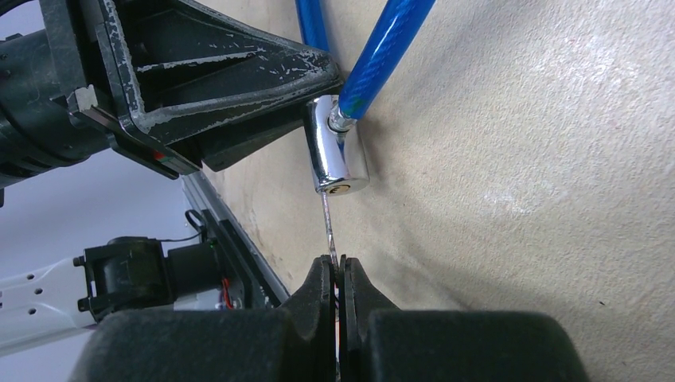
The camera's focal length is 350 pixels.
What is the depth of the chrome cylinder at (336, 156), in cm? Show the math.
Real size ≈ 4.3 cm
Edge pixels: (325, 96), (344, 193)
Size in the image = √((344 − 325)² + (193 − 96)²) = 99 px
Distance = focal length × real size / size in the image = 350 × 4.3 / 99 = 15.2 cm
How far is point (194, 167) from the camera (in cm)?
17.6
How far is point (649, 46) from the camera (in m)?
0.076
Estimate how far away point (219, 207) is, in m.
0.462
